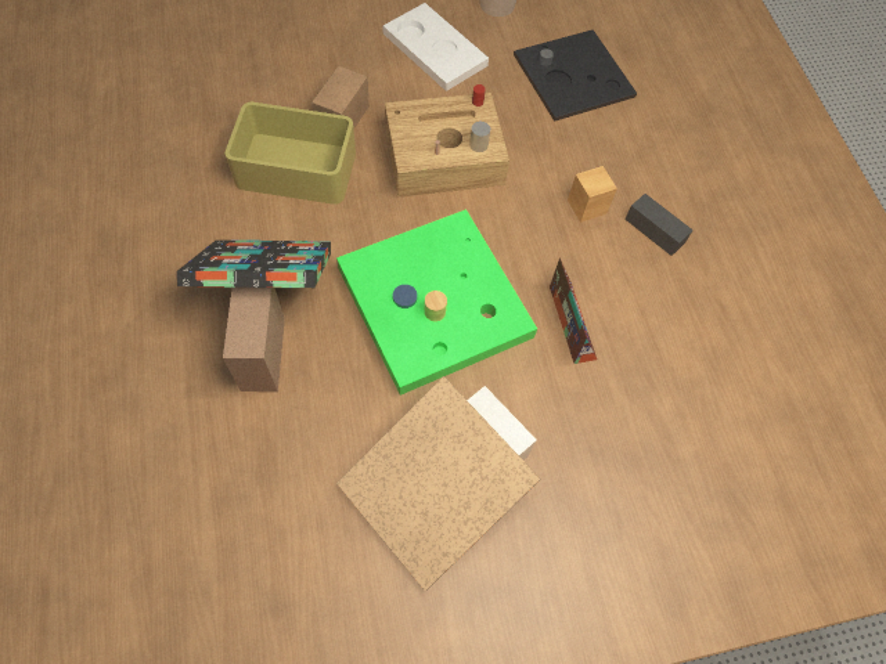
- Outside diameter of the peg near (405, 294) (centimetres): 2.9 cm
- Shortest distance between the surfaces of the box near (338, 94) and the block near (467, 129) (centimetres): 3.9 cm
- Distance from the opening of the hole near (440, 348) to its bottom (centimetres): 1.2 cm
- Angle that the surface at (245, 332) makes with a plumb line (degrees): 90°
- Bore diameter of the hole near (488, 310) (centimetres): 1.9 cm
